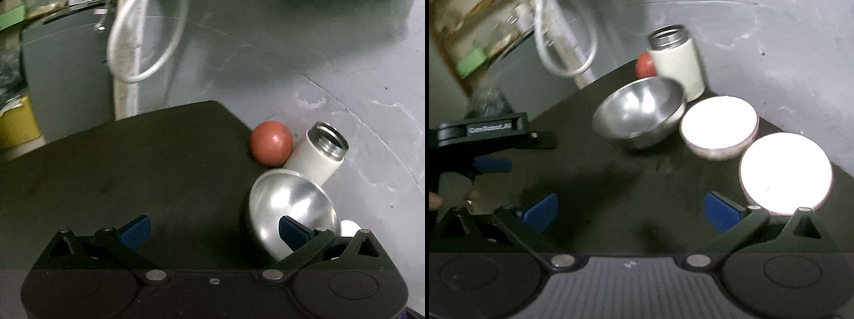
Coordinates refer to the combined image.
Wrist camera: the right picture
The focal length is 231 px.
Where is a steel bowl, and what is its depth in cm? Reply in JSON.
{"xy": [639, 111], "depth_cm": 32.2}
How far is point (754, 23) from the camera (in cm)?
18.2
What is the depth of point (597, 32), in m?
0.634
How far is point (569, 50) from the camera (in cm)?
71.9
